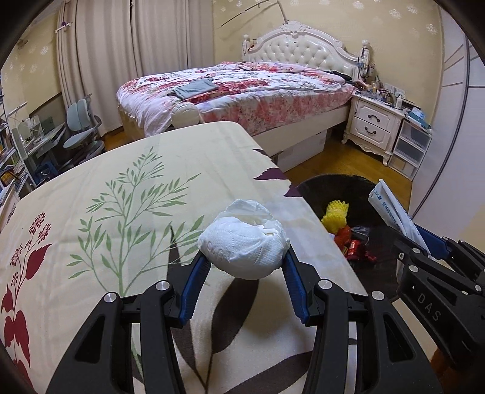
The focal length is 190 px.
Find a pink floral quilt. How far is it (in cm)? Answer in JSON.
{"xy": [242, 88], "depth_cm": 71.8}
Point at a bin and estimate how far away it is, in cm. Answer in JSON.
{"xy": [333, 185], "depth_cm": 35.9}
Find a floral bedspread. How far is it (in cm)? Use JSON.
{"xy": [121, 197], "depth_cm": 21.3}
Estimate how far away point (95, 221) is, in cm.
18.0
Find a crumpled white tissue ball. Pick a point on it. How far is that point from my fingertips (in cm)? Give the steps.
Where the fingertips would meet: at (243, 252), depth ≈ 13.1 cm
Crumpled white tissue ball: at (242, 245), depth ≈ 9.1 cm
Forward = object depth - fingertip depth = 9.1 - 13.1 = -4.0 cm
Right of the fingertips ≈ 0.0 cm
Down from the fingertips ≈ -1.4 cm
Straight-line distance = √(forward² + right² + down²) = √((-4.0)² + 0.0² + (-1.4)²) = 4.2 cm
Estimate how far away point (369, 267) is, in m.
0.288
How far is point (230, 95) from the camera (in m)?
0.649
